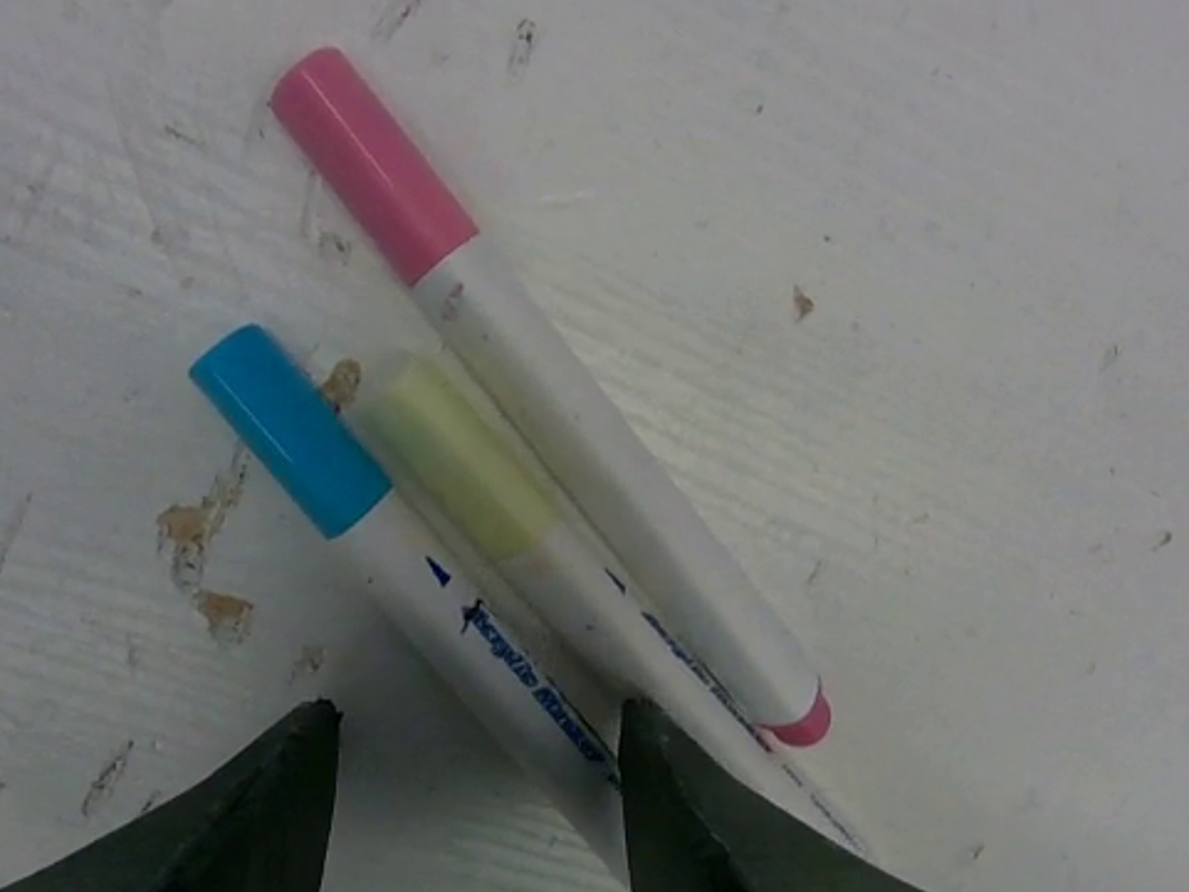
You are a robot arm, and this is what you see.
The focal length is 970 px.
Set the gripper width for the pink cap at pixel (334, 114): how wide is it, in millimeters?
12 millimeters

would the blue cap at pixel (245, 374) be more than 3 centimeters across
no

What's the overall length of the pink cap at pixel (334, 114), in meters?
0.031 meters

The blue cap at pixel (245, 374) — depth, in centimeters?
13.1 centimeters

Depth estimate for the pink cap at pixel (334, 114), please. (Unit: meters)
0.127 meters

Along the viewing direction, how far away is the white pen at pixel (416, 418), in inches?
5.5 inches

